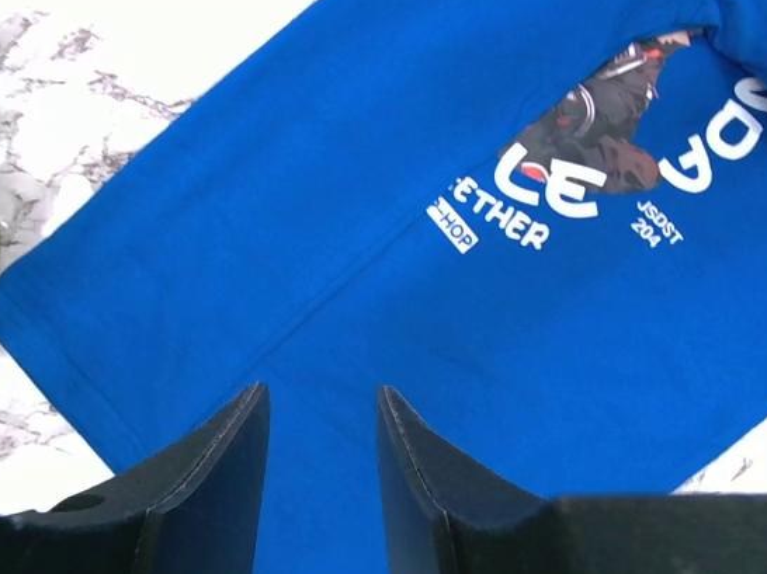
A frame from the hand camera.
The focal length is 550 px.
How far does the blue cloth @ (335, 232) sit to either side of the jaws? Use m.
0.003 m right
how far do the fingers have to go forward to get to the blue cloth
Use m.
0.152 m
